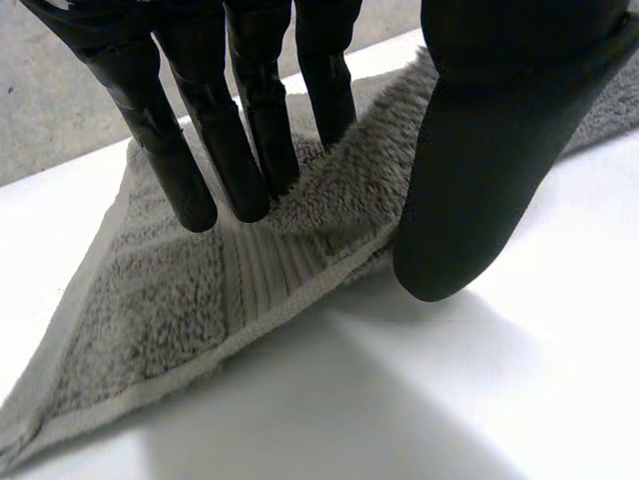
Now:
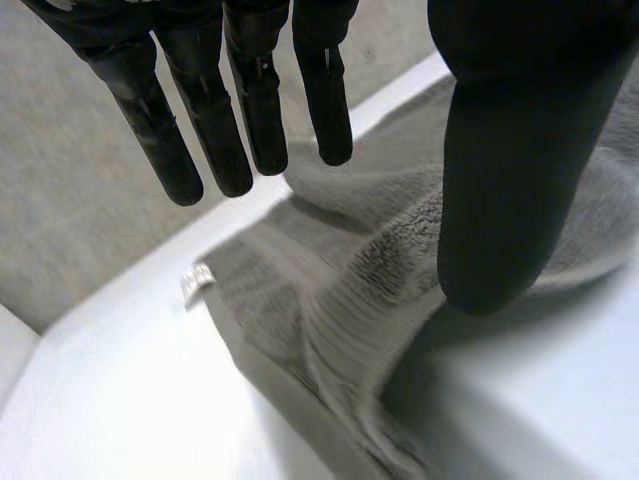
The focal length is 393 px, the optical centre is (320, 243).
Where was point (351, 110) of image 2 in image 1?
hidden
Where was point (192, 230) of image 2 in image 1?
[14, 188]
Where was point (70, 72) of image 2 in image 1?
out of view
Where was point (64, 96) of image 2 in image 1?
out of view
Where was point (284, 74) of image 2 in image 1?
hidden
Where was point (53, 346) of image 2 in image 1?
out of view
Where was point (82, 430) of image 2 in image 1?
out of view
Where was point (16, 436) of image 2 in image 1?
out of view
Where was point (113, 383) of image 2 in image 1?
out of view
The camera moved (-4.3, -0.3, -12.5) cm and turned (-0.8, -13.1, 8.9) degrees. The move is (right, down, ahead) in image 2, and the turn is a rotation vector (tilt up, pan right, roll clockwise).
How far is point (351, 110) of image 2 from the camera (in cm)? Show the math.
Match in image 1: hidden, so can't triangulate
Depth ≈ 77.6 cm
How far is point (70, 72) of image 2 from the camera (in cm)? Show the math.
Match in image 1: out of view, so can't triangulate
Depth ≈ 58.6 cm
